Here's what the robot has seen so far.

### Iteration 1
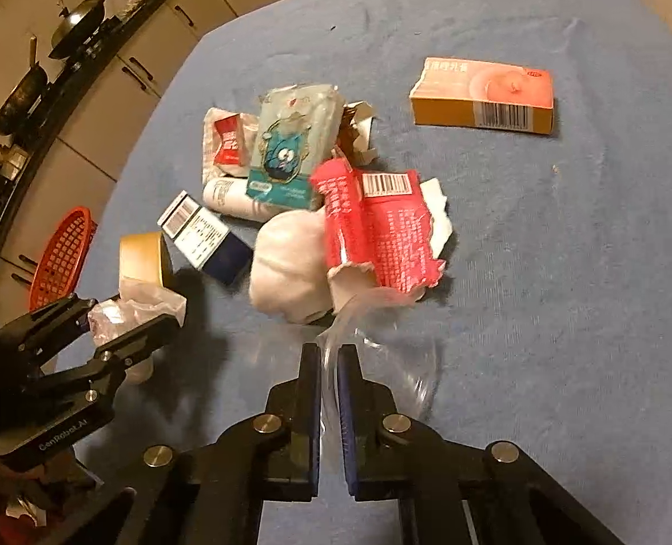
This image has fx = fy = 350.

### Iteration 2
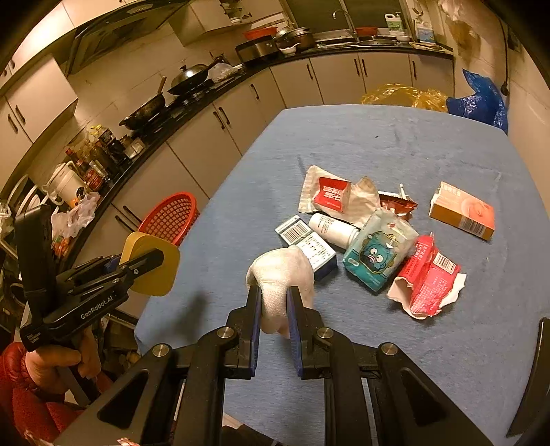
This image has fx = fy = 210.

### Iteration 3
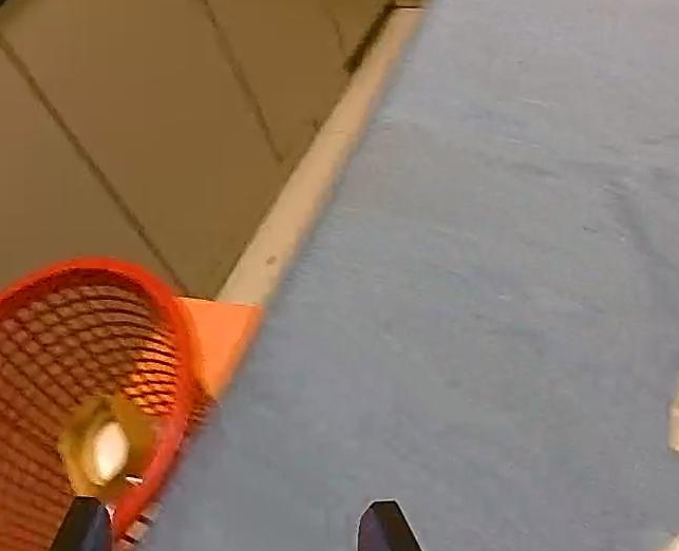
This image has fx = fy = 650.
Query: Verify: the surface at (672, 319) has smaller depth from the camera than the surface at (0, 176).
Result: yes
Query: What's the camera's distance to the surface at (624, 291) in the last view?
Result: about 27.8 cm
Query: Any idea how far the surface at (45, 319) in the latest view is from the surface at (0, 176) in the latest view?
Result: about 51.4 cm
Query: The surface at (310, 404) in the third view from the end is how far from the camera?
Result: about 9.0 cm
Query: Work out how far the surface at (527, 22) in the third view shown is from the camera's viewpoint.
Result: about 41.9 cm
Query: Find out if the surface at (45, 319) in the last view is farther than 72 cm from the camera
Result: no
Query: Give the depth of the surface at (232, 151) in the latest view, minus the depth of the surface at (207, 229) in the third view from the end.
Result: 103.7 cm
